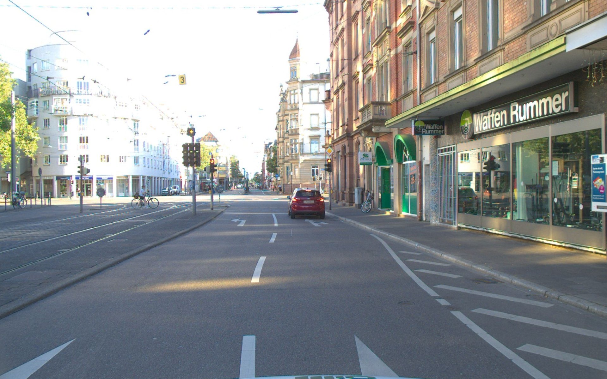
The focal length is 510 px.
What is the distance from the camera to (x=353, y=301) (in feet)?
22.8

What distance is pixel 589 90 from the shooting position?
10.2 metres

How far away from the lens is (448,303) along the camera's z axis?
679 centimetres

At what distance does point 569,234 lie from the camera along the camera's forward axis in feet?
35.4

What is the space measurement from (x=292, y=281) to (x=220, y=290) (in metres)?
1.33

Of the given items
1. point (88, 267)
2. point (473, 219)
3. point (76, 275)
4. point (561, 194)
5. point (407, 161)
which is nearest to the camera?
point (76, 275)

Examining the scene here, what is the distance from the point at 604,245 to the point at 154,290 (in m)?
8.34

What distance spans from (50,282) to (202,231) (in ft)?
33.8

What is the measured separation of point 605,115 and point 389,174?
60.7 ft

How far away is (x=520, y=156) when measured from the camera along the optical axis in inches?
525

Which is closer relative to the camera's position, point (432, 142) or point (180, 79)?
point (432, 142)

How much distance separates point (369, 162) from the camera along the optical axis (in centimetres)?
2827

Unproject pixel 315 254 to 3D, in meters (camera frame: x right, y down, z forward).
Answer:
(0.17, 1.49, 11.74)

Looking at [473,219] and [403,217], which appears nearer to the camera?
[473,219]

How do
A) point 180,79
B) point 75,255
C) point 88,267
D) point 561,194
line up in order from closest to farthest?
point 88,267 < point 75,255 < point 561,194 < point 180,79

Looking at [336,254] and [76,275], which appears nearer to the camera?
[76,275]

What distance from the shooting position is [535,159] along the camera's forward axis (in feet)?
43.5

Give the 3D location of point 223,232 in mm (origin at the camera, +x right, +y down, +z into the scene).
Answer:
(-2908, 1495, 17364)

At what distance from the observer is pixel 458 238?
14.2 meters

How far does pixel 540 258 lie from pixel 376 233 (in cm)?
735

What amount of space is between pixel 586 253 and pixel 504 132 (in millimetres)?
4078

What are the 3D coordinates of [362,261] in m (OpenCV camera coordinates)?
(1.12, 1.48, 10.51)

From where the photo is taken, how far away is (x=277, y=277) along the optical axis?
8.76 meters
